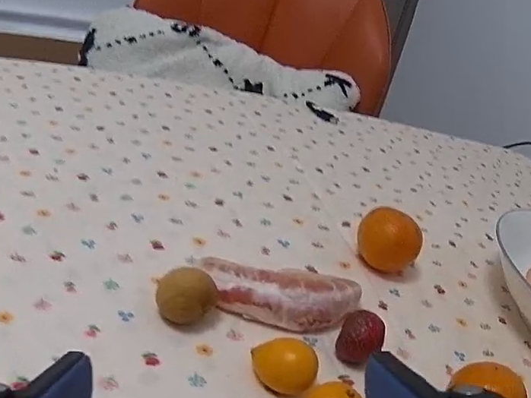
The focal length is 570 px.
**how far and which way, in camera directions (left/right, up/down, forward/back), is the small red fruit at (361, 335) from the small orange at (387, 235)?
1. right 3.2cm, up 4.4cm, back 7.5cm 2. right 3.2cm, down 4.4cm, back 7.5cm 3. left 3.2cm, up 4.4cm, back 7.5cm 4. left 3.2cm, down 4.4cm, back 7.5cm**
4

**Is the small orange at (387, 235) narrow enough for a 9cm grip?
1. No 2. Yes**
2

